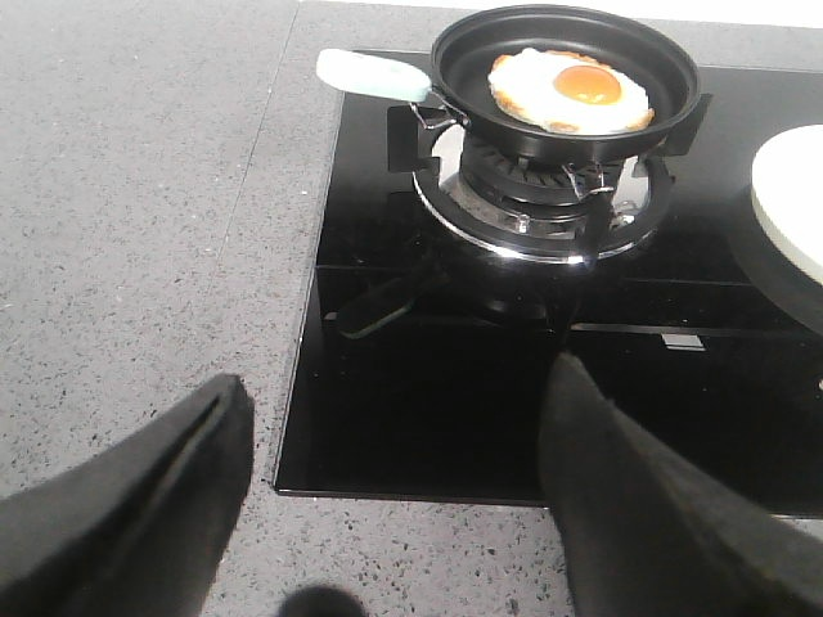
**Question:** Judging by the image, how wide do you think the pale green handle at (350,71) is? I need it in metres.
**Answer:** 0.021 metres

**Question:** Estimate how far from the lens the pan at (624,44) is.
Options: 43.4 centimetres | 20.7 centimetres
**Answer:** 43.4 centimetres

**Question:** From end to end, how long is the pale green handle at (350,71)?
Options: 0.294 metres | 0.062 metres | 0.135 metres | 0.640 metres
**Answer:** 0.062 metres

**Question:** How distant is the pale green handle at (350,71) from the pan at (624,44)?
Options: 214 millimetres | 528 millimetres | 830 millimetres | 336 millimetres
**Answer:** 214 millimetres

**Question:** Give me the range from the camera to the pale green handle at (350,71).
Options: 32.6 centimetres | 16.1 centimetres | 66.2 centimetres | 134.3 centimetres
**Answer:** 32.6 centimetres

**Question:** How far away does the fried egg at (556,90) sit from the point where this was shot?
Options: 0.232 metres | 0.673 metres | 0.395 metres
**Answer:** 0.395 metres

